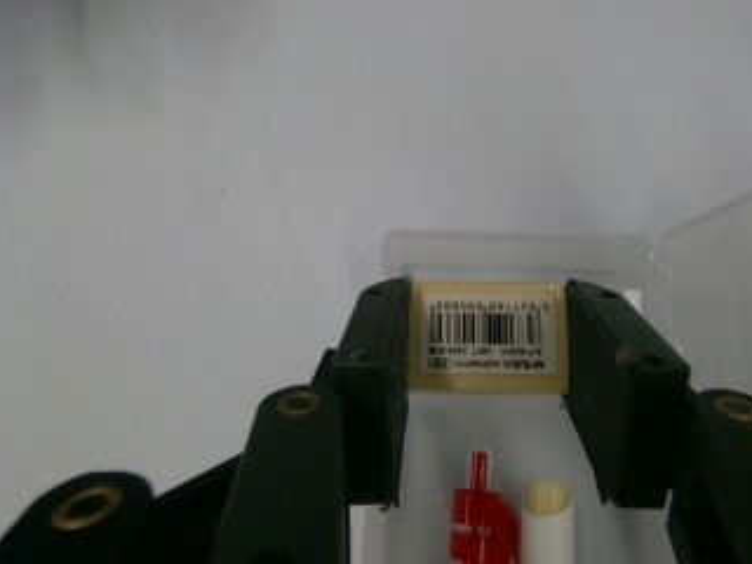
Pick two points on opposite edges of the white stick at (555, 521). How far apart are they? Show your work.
Real size ≈ 1.2 cm
Edge pixels: (522, 521), (574, 521)
Size in pixels = 574 − 522 = 52 px
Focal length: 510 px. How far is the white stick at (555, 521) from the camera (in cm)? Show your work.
Depth = focal length × real size ÷ size in pixels = 510 × 1.2 ÷ 52 = 11.8 cm
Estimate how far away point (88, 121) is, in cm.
17.2
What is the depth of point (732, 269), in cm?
13.9
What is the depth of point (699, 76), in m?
0.18
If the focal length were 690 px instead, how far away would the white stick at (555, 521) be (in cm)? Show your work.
Depth = focal length × real size ÷ size in pixels = 690 × 1.2 ÷ 52 = 15.9 cm
